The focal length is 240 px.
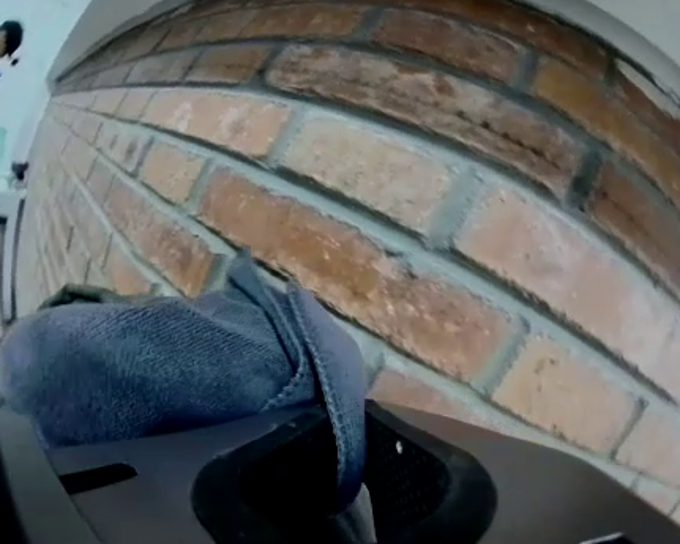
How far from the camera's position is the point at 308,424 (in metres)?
0.07

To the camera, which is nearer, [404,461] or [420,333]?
[404,461]

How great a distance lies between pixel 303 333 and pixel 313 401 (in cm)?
2.9

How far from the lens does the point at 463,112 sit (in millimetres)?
116

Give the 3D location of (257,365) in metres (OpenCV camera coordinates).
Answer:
(-0.035, 0.039, 0.094)

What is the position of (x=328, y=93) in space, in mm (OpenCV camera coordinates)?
(-8, -122, 143)

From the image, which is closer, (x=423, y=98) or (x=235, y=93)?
(x=423, y=98)

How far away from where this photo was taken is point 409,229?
12.4 centimetres

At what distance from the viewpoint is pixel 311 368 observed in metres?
0.10

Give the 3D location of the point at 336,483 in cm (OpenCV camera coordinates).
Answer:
(-0.2, 8.6, 7.7)

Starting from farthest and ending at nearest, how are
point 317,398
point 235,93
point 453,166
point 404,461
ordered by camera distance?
point 235,93 > point 453,166 > point 317,398 > point 404,461

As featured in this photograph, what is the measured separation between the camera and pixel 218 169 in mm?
168

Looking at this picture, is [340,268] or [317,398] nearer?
[317,398]

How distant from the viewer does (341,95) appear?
14.0 cm

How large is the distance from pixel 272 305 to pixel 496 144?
0.483ft

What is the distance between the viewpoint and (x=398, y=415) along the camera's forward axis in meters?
0.08

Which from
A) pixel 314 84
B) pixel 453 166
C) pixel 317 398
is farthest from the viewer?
pixel 314 84

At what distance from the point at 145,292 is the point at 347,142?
8.53 inches

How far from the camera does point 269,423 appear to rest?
2.96 inches

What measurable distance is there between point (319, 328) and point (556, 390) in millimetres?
134

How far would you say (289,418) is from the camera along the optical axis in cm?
7.9

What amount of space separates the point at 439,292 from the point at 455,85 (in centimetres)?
12.7

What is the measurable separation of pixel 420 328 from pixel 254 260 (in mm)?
110
